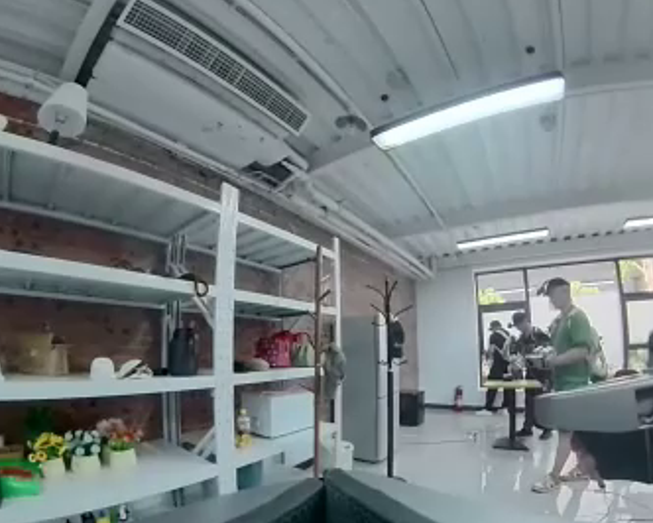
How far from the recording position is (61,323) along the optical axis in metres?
1.23

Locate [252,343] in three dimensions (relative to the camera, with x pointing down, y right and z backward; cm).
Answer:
(63.3, -58.9, -225.1)

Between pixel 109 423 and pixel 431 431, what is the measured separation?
12.603ft

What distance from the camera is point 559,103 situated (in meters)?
1.93

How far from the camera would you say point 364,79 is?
1.96 m

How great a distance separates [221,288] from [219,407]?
56.9 cm

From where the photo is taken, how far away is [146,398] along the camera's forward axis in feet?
4.88

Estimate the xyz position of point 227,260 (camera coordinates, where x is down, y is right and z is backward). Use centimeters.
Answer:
(-1.6, -48.6, -143.9)

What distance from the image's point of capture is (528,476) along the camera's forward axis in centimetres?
188.0

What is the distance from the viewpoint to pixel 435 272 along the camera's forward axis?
18.606ft

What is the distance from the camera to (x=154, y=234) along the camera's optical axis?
1.72 meters

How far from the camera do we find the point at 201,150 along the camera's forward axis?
2062 mm

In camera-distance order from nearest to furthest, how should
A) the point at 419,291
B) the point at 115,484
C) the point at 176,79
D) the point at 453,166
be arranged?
the point at 115,484 < the point at 176,79 < the point at 453,166 < the point at 419,291

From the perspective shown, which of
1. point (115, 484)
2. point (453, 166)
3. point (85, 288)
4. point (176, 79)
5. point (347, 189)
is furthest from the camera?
point (347, 189)

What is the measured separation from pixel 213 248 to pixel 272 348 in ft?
2.80

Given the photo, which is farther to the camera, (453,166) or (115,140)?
(453,166)

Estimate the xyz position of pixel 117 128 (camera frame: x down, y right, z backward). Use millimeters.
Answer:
(-923, -1322, -1699)

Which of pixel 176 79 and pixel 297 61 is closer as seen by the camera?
pixel 176 79

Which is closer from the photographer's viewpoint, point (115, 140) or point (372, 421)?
point (115, 140)

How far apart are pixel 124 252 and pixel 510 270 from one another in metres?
5.96

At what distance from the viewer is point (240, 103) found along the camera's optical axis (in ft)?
5.94

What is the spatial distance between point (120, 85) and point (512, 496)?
12.287 feet

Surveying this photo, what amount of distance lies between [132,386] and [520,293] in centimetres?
605.1
